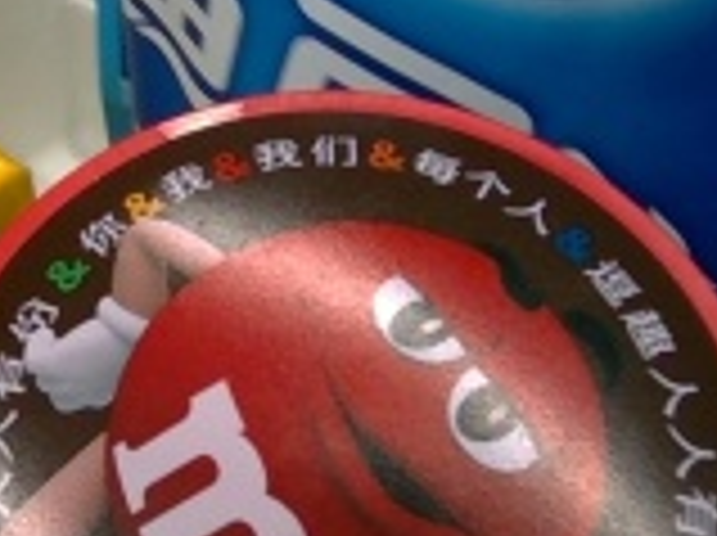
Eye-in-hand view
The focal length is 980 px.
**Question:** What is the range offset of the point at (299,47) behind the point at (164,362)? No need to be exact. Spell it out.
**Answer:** seven centimetres

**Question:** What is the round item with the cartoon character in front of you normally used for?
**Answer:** Holding chocolate candies

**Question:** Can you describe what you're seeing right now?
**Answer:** A close-up of a round, red-rimmed item with a red M&M's cartoon character and Chinese text on a dark brown background, in front of a blue item with pale lettering and with a bit of something yellow at the left edge.

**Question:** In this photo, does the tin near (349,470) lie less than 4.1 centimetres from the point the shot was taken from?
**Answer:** no

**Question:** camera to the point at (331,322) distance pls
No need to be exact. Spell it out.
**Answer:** eight centimetres

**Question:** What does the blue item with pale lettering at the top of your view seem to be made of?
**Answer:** It seems to be made of smooth, printed plastic or a similar glossy packaging material.

